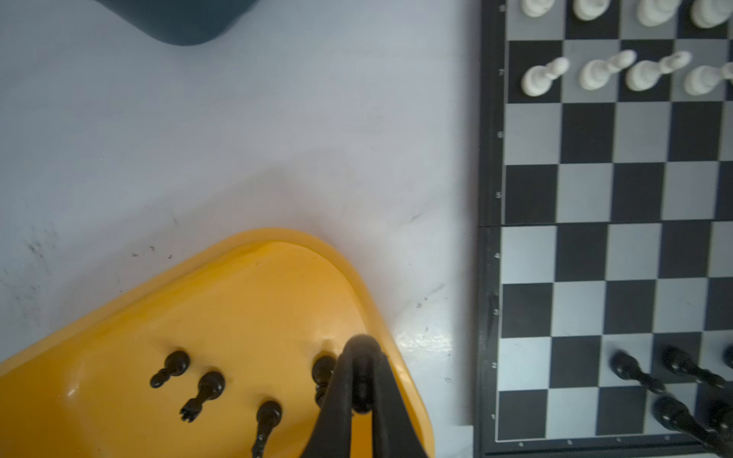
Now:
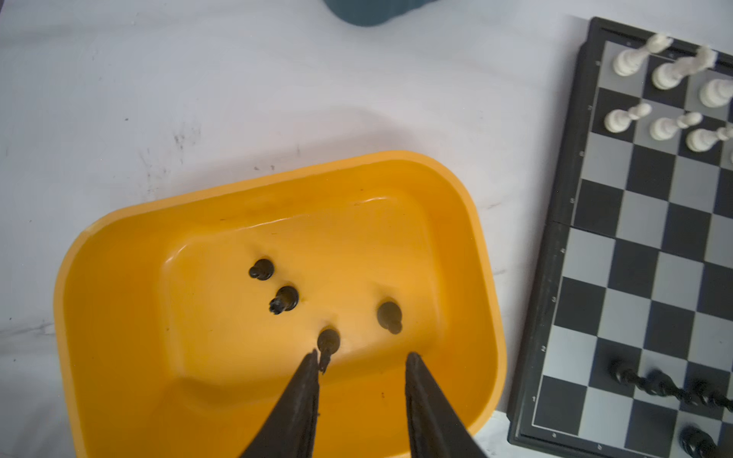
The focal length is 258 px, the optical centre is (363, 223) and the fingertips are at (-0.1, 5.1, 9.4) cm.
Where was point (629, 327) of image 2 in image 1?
[585, 316]
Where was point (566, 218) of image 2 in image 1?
[494, 217]
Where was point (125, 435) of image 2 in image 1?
out of view
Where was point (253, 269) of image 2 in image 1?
[164, 369]
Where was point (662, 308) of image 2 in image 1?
[619, 286]
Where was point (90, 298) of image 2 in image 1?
out of view
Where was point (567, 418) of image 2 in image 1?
[532, 424]
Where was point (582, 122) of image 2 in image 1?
[494, 94]
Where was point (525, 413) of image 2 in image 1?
[487, 432]
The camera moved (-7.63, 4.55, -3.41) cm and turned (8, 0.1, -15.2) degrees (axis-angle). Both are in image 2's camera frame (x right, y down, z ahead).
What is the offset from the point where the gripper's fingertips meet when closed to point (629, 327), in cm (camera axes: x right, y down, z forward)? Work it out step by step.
Same point in image 1: (585, 316)
Lens distortion: small
Without the rotation = (585, 316) rotated by (-8, -0.1, 15.2) degrees = (562, 420)
Parallax in y = 420 - 327 = 93 px
Pixels from centre = 420 - 223 = 197 px
Depth = (focal length * move down - pixels from centre * move ahead) / parallax = (258 * 4.55 - 197 * (-3.41)) / 93 = (1173.9 - (-671.77)) / 93 = 1845.67 / 93 = 19.8 cm
Right of the camera ≈ 20.5 cm
Down from the camera ≈ 7.5 cm
Offset = (right, down, depth) - fingertips = (20.5, 7.5, 19.8) - (-0.1, 5.1, 9.4) = (20.6, 2.4, 10.4) cm
Would the fingertips close on that exact spot? no
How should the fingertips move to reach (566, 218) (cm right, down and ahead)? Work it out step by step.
Same point in image 1: (494, 217)
Lens distortion: small
Without the rotation = (494, 217) rotated by (-8, -0.1, 15.2) degrees = (488, 288)
Parallax in x = 488 - 566 = -78 px
Pixels from centre = 488 - 363 = 125 px
Depth = (focal length * move right - pixels from centre * move ahead) / parallax = (258 * (-7.63) - 125 * (-3.41)) / (-78) = (-1968.54 - (-426.25)) / (-78) = -1542.29 / (-78) = 19.8 cm
Right of the camera = (x - centre x) * depth / focal length = (566 - 363) * 19.8 / 258 = 15.6 cm
Down from the camera = (y - centre y) * depth / focal length = (218 - 223) * 19.8 / 258 = -0.4 cm
Offset = (right, down, depth) - fingertips = (15.6, -0.4, 19.8) - (-0.1, 5.1, 9.4) = (15.7, -5.5, 10.4) cm
Would the fingertips close on that exact spot? no
